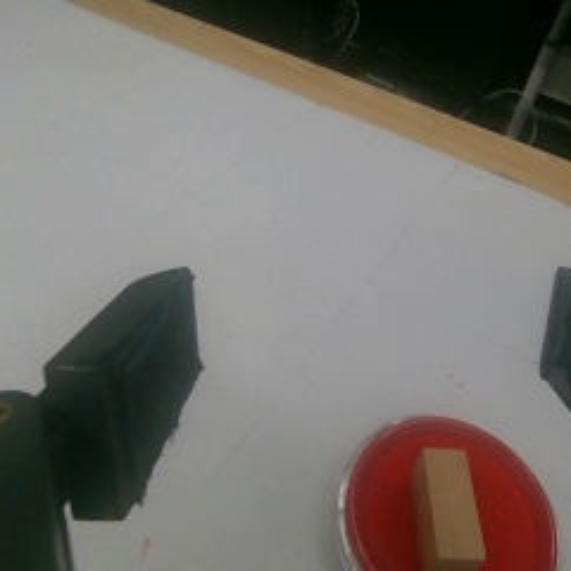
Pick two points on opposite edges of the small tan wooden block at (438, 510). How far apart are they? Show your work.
True span: about 1.8 cm
Edge pixels: (417, 513), (474, 506)
Span in the image = sqrt((474 - 417)^2 + (513 - 506)^2) = 57 px
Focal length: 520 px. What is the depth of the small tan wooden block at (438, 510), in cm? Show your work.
Depth = focal length * true span / span in the image = 520 * 1.8 / 57 = 16.4 cm
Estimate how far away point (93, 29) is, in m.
0.452
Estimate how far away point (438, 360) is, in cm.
24.9
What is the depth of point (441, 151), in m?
0.415
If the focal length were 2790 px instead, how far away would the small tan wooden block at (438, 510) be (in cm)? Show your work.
Depth = focal length * true span / span in the image = 2790 * 1.8 / 57 = 88.1 cm
